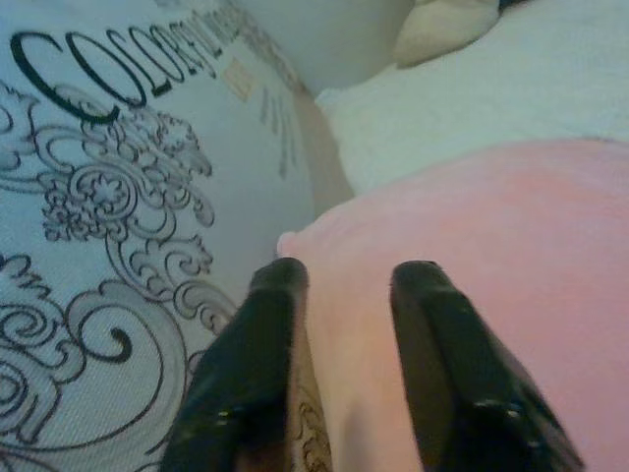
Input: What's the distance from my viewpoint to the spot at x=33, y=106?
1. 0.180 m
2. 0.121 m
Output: 1
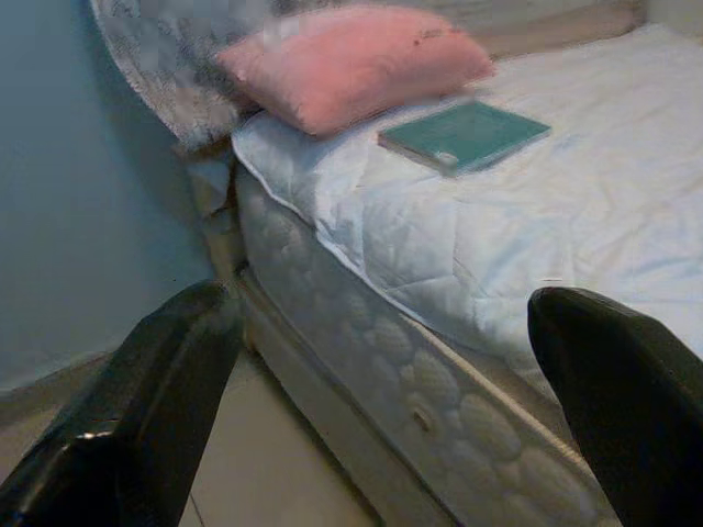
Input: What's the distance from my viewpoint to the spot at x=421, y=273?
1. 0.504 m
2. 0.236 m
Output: 1
